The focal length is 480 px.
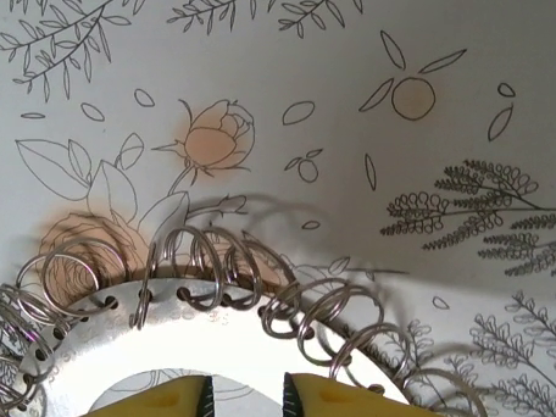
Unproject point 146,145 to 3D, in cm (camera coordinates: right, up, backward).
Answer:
(-3.4, 1.6, -12.2)

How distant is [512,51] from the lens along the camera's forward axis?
0.102m

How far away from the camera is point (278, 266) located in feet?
0.403

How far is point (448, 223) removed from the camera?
0.369ft

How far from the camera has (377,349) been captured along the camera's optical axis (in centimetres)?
12.3

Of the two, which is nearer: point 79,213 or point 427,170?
point 427,170

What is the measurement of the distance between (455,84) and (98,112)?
88mm

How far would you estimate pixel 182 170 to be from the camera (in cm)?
12.2

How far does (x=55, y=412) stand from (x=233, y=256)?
0.281 ft

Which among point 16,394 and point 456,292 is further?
point 16,394

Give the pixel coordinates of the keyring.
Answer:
[215,331]

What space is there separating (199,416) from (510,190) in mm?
81

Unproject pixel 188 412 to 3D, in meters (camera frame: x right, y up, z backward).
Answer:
(-0.014, -0.032, -0.073)

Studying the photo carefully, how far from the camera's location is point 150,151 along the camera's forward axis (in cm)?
12.3

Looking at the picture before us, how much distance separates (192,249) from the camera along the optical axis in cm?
12.7

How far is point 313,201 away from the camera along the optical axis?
11.7cm

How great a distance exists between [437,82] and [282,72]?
34 mm
